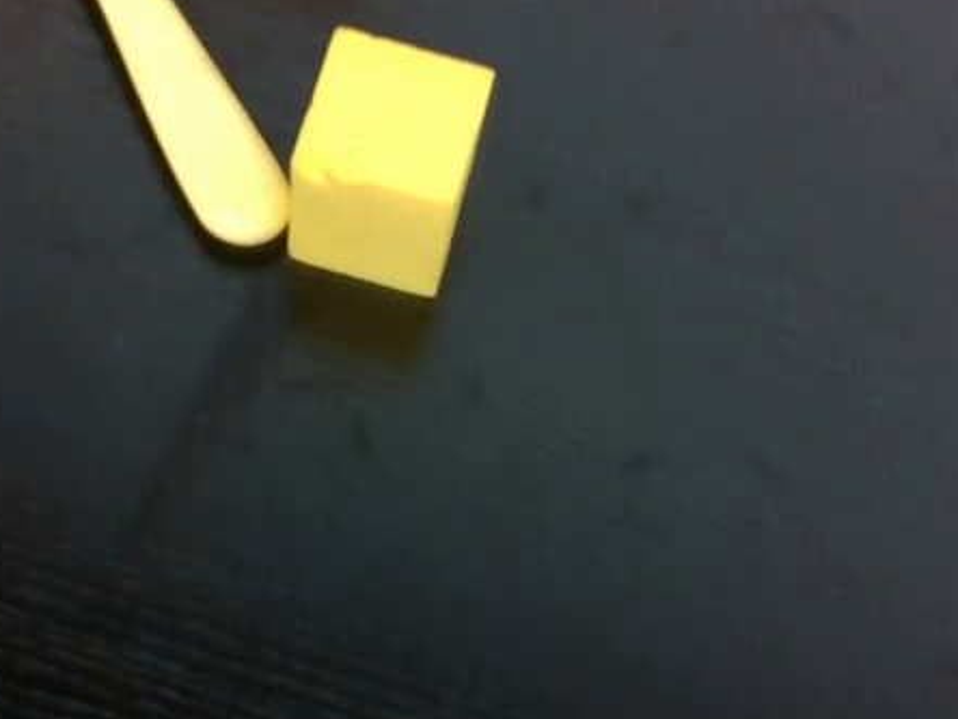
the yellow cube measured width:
1.4 in
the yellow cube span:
1.9 in
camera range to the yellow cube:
10.7 in
